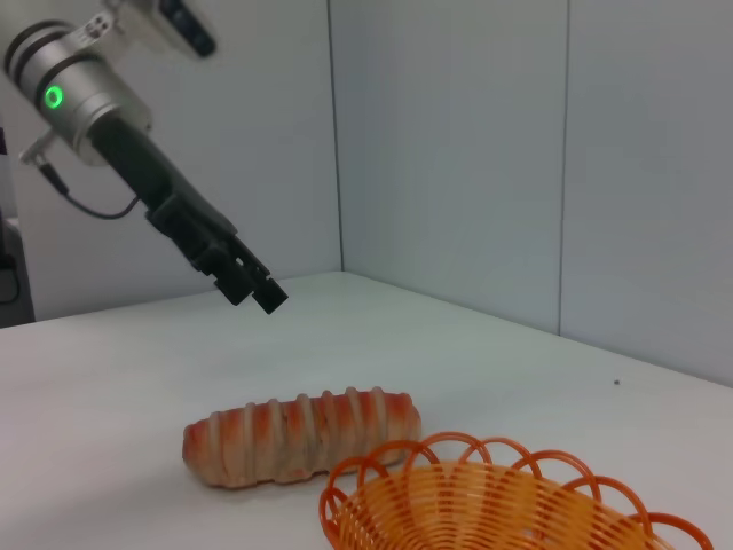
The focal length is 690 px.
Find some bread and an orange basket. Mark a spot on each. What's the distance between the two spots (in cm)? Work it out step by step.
Bread: at (278, 441), depth ≈ 40.1 cm
Orange basket: at (459, 503), depth ≈ 34.3 cm
Difference across the image ≈ 9.8 cm
Depth difference = 40.1 − 34.3 = 5.8 cm
Total distance = √(difference across the image² + depth difference²) = √(9.8² + 5.8²) = 11.4 cm
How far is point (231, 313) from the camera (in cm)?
79.5
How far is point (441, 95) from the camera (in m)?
0.763
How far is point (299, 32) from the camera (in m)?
0.925
